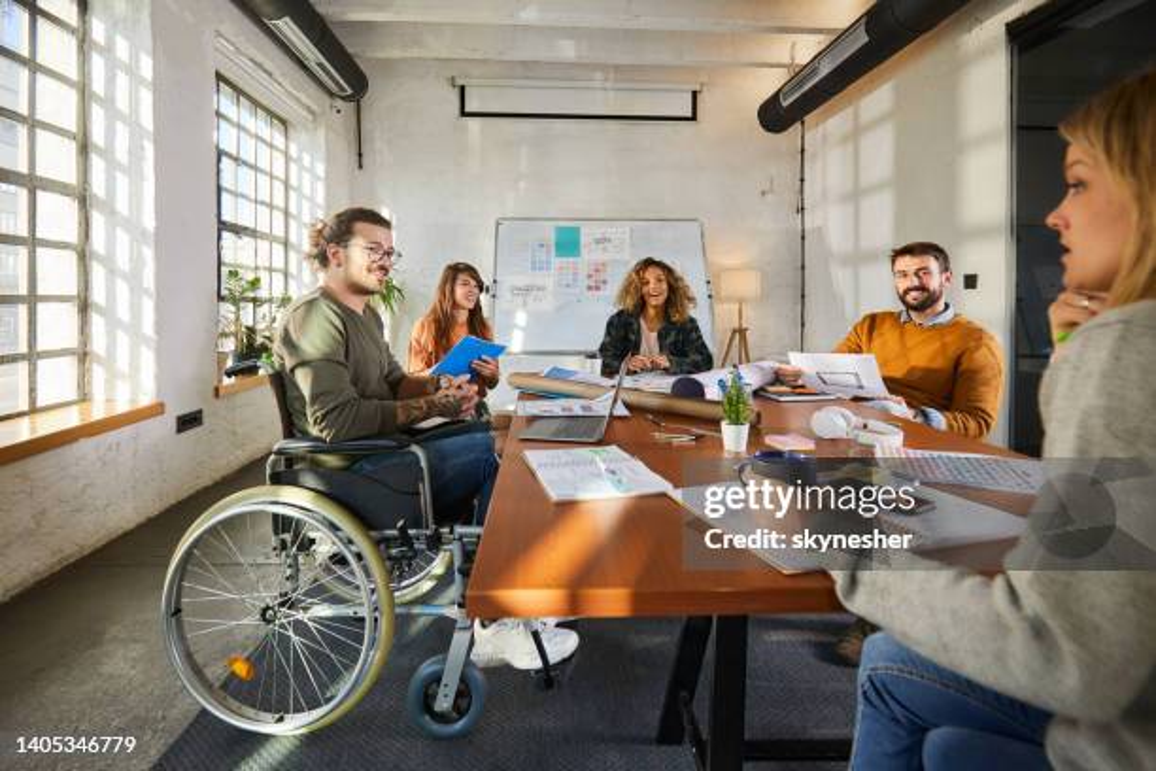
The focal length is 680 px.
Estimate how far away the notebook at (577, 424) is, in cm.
177.5
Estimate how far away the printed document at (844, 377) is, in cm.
235.1
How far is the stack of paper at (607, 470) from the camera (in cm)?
130.4
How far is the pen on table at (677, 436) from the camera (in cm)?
168.9
